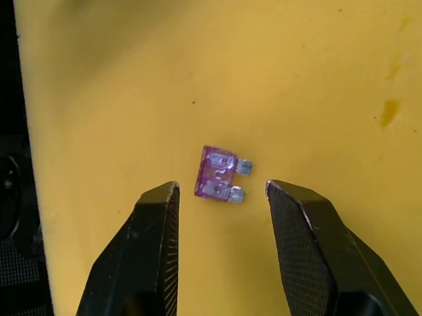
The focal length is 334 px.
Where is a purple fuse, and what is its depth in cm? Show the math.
Location: (217, 175)
Edge pixels: (219, 200), (229, 151)
Size in pixels = √((229 - 219)² + (200 - 151)²) = 50 px
Actual size ≈ 1.7 cm
Depth = focal length · actual size / size in pixels = 334 · 1.7 / 50 = 11.4 cm
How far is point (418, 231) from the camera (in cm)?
8.5
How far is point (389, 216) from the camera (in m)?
0.09
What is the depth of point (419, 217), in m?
0.09
